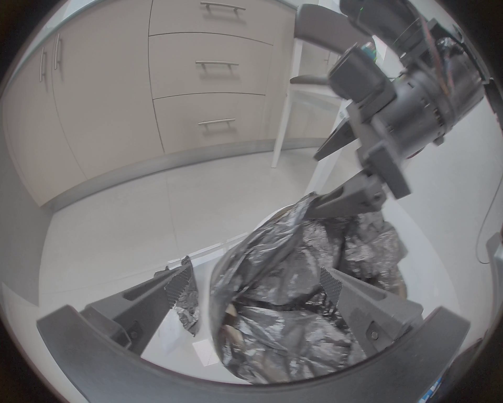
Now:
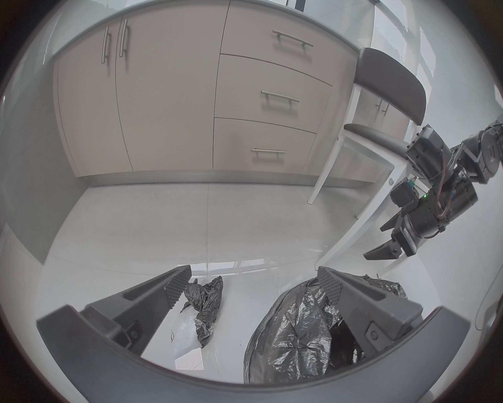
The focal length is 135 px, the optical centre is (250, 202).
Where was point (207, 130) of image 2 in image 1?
[149, 115]
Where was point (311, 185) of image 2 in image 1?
[272, 149]
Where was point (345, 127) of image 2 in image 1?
[291, 81]
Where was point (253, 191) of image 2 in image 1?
[213, 167]
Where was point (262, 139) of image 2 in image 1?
[208, 111]
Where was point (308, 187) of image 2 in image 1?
[269, 152]
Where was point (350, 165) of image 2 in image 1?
[308, 123]
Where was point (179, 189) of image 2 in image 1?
[137, 185]
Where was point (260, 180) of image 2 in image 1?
[218, 155]
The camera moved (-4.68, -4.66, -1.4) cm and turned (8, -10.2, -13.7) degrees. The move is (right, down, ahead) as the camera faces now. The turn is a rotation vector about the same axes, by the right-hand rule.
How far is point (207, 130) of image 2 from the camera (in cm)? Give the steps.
Match in image 1: (149, 115)
Lens distortion: too large to triangulate
Depth by eye ≈ 46.1 cm
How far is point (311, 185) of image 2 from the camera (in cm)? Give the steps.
Match in image 1: (272, 149)
Lens distortion: small
With the camera's turn undone = (272, 149) rotated by (-8, 10.2, 13.7) degrees = (306, 177)
Parallax in y = 177 − 185 = -8 px, too small to triangulate
Depth by eye ≈ 84.7 cm
